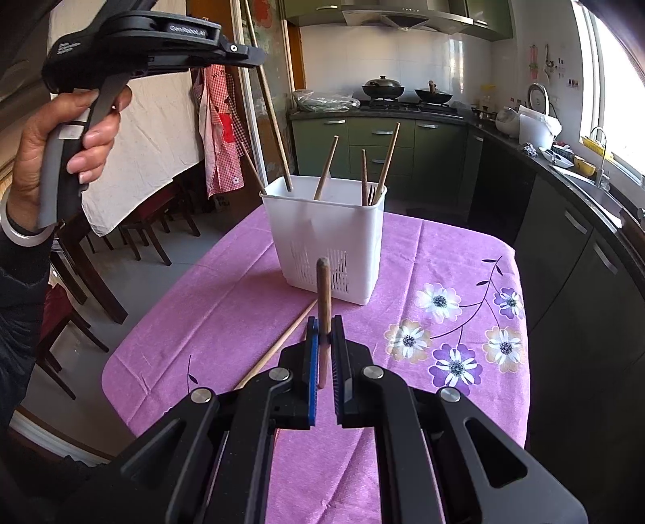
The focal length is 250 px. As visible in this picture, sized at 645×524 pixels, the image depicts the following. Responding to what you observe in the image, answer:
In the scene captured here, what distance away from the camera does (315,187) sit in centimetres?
31.1

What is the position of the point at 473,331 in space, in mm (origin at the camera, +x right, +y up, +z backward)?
(210, -90, -287)

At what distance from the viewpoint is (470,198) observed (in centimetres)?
146.8

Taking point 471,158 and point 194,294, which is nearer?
point 194,294

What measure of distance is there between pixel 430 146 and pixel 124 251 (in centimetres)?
287.3

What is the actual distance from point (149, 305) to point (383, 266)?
1.601 metres

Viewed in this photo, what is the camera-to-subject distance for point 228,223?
6.584 ft

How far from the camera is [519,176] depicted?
0.808m

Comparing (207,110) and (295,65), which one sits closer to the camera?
(207,110)

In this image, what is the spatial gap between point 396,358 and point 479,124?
5.673ft

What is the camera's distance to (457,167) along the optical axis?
1.547m

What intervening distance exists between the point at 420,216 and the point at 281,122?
1.235 m

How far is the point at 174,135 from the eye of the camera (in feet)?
3.090

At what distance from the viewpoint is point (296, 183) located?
12.59 inches

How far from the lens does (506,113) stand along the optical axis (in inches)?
37.02

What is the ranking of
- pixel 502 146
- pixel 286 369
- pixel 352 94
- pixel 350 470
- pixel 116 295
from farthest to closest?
pixel 352 94, pixel 116 295, pixel 502 146, pixel 350 470, pixel 286 369

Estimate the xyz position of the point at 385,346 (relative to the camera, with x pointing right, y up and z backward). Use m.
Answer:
(0.081, -0.101, -0.293)

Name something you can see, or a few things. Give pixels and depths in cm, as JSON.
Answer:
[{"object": "white holder", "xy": [329, 238], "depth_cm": 28.3}]
